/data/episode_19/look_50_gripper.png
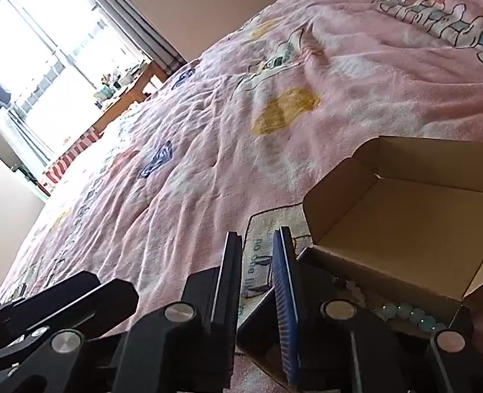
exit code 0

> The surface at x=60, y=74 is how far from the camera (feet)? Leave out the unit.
8.8
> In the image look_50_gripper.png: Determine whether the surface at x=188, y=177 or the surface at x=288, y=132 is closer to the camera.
surface at x=288, y=132
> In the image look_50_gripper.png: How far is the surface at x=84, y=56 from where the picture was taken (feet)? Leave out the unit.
8.6
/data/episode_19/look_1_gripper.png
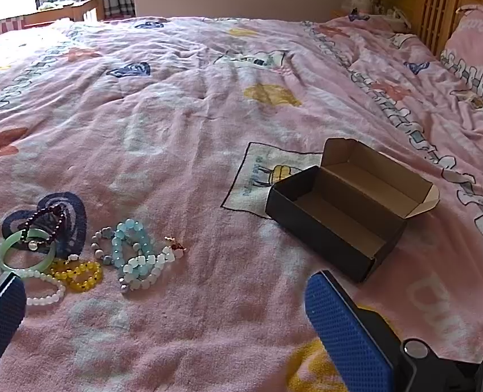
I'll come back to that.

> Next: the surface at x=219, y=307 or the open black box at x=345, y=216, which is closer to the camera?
surface at x=219, y=307
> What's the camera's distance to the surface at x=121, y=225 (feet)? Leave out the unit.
1.3
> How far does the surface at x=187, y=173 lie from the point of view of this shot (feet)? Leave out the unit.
1.6
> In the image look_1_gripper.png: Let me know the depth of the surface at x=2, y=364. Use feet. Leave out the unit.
0.8
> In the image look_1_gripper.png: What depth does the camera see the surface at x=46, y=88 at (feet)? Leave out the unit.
2.3
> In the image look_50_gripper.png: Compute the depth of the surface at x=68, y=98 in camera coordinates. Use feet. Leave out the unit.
9.3
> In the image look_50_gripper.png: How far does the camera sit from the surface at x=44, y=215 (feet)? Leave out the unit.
4.1
